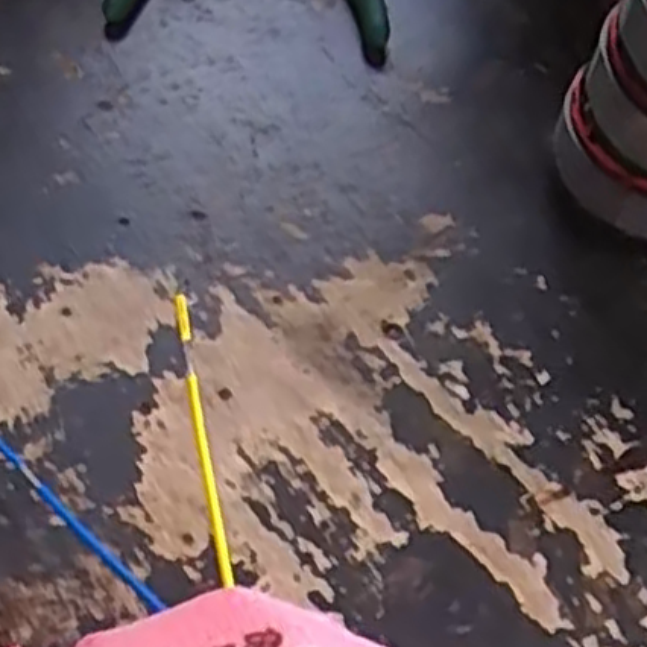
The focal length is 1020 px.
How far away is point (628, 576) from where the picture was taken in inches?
12.94

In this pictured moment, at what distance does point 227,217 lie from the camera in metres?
0.398

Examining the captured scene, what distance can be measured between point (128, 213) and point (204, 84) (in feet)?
0.260

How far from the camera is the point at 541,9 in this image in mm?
480

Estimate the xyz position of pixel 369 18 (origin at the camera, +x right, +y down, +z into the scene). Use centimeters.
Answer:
(2.1, -13.7, 45.4)

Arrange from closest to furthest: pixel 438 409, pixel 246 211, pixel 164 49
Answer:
1. pixel 438 409
2. pixel 246 211
3. pixel 164 49

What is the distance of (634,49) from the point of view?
13.77 inches

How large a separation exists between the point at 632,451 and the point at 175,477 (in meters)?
0.154

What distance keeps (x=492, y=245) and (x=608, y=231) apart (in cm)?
4.7

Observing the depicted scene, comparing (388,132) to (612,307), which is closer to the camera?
(612,307)

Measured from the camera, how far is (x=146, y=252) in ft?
1.263

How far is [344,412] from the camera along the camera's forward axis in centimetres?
35.4

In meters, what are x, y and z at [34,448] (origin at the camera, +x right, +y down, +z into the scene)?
(-0.096, 0.041, 0.336)

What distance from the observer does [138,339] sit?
36.3cm

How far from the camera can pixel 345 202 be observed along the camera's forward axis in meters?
0.409

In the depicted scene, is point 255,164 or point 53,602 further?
point 255,164

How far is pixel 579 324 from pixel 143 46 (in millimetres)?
223

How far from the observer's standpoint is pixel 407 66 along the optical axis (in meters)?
0.455

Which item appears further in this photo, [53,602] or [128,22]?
[128,22]

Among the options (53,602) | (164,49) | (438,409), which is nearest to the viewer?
(53,602)

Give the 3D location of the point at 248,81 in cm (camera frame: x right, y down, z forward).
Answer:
(-3.3, -10.7, 44.5)

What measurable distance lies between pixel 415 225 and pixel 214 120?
9.9 cm

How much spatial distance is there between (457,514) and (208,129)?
193mm
